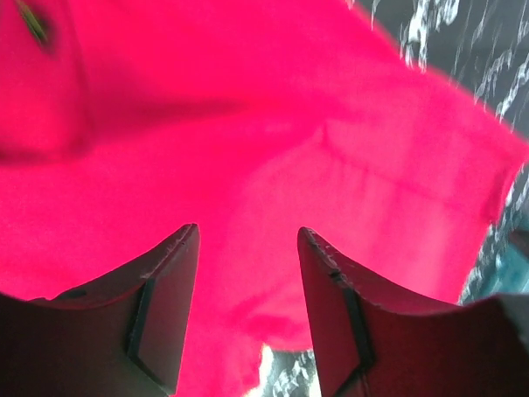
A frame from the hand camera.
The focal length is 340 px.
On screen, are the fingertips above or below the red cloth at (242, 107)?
below
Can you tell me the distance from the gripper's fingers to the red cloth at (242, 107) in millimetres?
121
